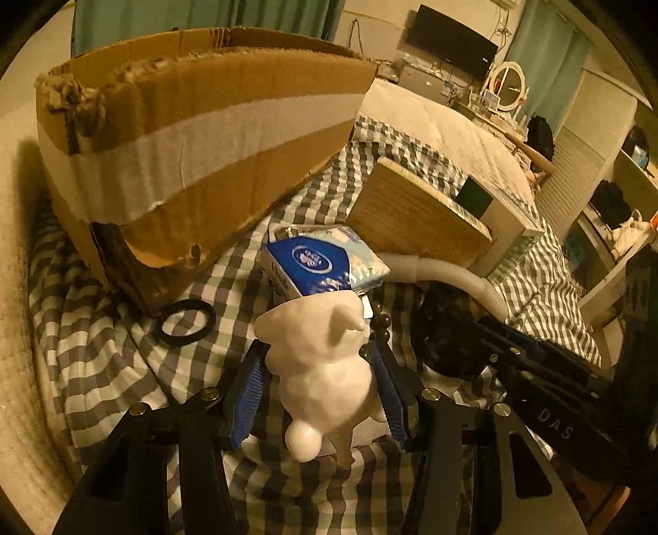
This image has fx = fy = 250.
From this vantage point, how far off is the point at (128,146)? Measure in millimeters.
approx. 49 mm

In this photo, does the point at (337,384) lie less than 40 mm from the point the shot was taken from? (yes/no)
no

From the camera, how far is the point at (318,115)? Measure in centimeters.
approx. 14.6 cm

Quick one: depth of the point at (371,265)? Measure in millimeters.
approx. 165 mm

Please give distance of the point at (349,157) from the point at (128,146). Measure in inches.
approx. 12.2 in

